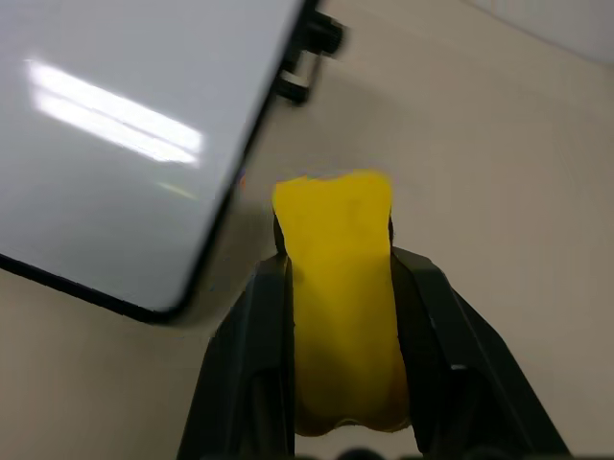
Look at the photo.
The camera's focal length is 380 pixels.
The eraser located at (341, 317) sits 8.7 cm from the camera.
Pixel (349, 273) sits 9.2 cm from the camera.
Pixel (432, 444) sits 6.8 cm from the camera.
